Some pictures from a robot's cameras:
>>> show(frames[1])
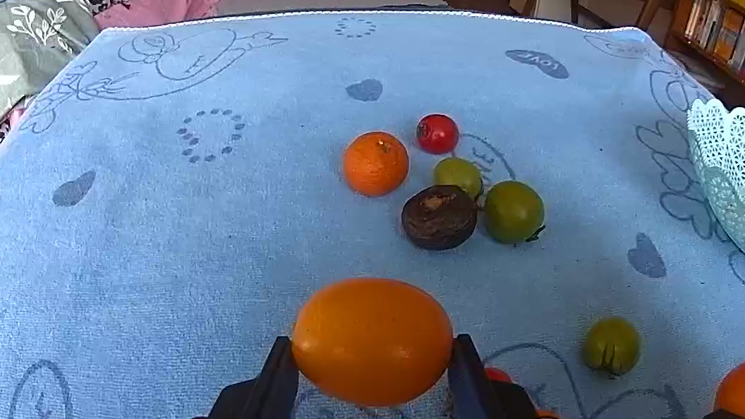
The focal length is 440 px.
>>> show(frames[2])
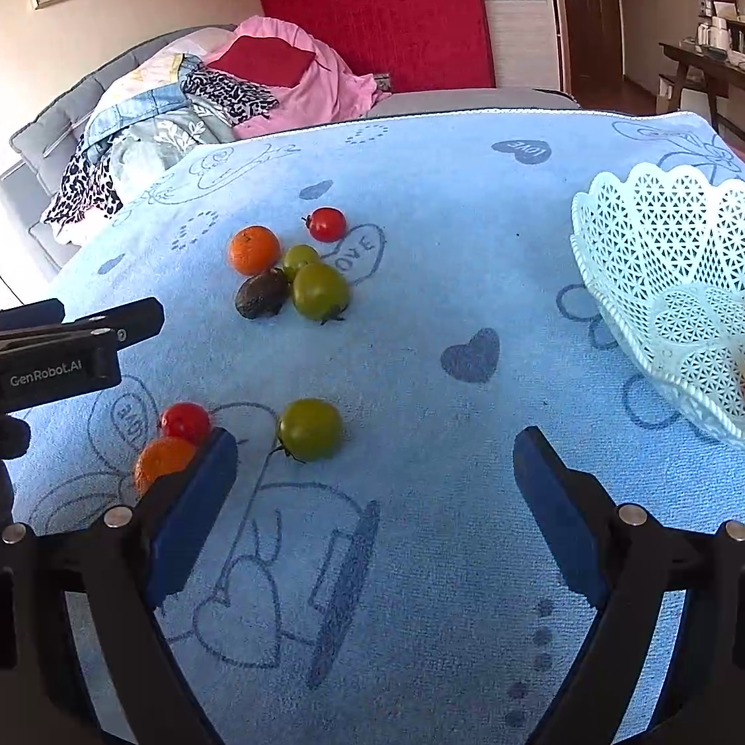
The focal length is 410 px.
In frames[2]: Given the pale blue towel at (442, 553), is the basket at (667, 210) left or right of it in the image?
Right

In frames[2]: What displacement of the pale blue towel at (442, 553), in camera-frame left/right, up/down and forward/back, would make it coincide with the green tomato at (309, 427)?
5.6 centimetres to the left / 4.7 centimetres up / 3.1 centimetres forward

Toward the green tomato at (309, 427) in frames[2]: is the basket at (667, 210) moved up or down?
Down

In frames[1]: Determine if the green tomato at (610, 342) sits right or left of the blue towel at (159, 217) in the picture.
Right

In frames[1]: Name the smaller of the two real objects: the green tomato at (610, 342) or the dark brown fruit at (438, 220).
The green tomato

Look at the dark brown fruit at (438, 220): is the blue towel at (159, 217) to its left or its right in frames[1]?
Left

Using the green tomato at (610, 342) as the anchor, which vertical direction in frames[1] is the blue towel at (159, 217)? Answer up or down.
Up

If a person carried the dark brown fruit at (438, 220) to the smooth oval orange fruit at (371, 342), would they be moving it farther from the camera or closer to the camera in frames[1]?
Closer

